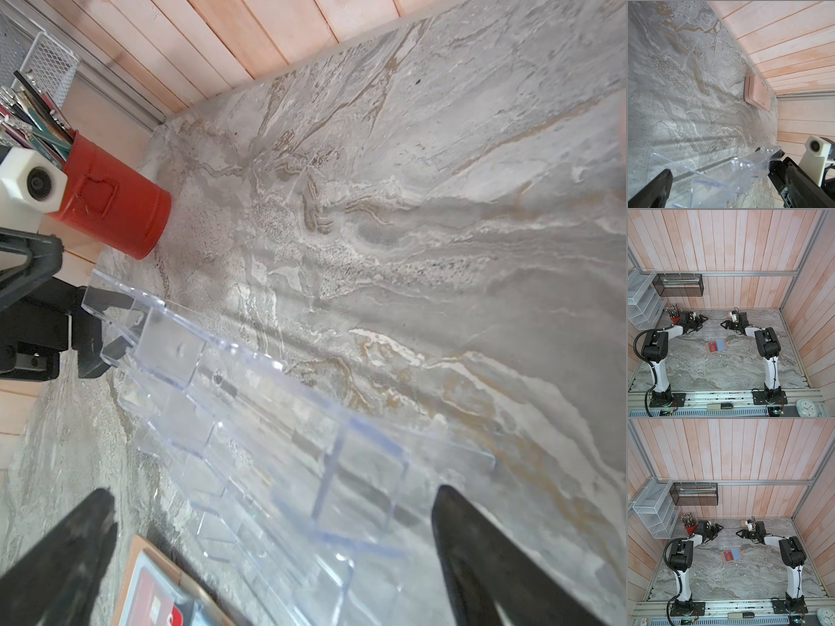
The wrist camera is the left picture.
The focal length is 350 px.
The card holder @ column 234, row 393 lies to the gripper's left.
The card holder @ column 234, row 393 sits 24 centimeters from the camera.
